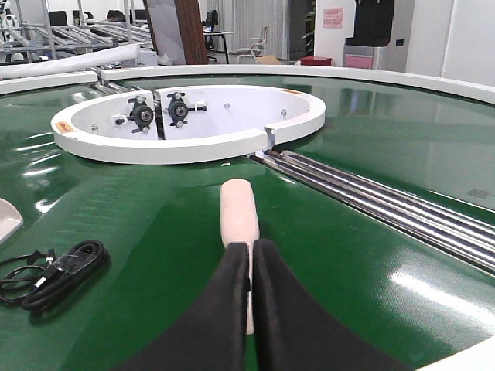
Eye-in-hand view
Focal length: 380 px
the broom sideways distance from gripper = Left by 0.8 cm
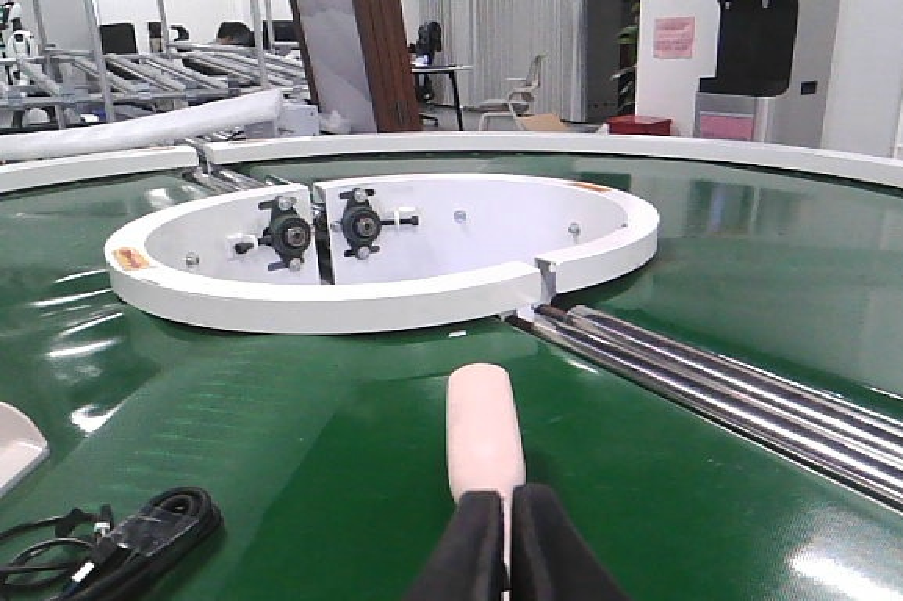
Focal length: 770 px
the broom sideways distance from gripper = Left by 0.9 cm
